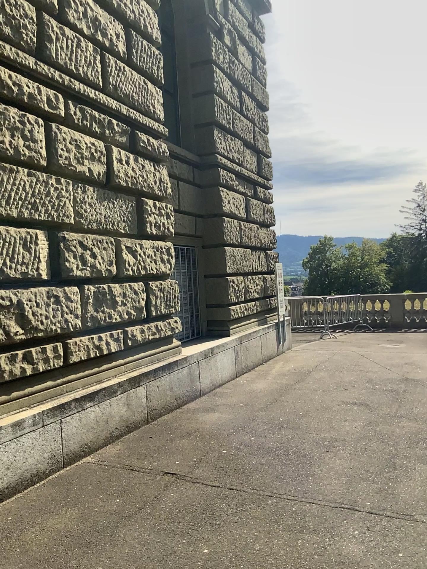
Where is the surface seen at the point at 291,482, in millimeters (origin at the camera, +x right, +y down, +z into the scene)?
(593, 1537, 3568)

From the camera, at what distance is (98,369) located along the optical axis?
4.76m

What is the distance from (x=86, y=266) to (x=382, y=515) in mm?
3314

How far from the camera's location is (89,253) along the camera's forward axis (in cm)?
476

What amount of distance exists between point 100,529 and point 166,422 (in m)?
2.01

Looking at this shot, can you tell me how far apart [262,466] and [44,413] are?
1844mm

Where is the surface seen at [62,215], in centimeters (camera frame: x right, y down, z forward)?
(-141, -59, 443)

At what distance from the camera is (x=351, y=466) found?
381 cm

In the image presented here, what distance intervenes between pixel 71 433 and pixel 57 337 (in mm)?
839

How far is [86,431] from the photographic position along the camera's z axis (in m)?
4.27

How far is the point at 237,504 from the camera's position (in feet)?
10.7

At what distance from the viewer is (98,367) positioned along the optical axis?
15.7 feet

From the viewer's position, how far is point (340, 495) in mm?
3344

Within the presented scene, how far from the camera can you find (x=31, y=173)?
4090 mm

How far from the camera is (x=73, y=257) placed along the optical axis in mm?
4551

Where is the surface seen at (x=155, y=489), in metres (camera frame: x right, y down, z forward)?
(-0.42, 1.57, 3.53)

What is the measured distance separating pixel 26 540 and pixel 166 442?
5.58ft
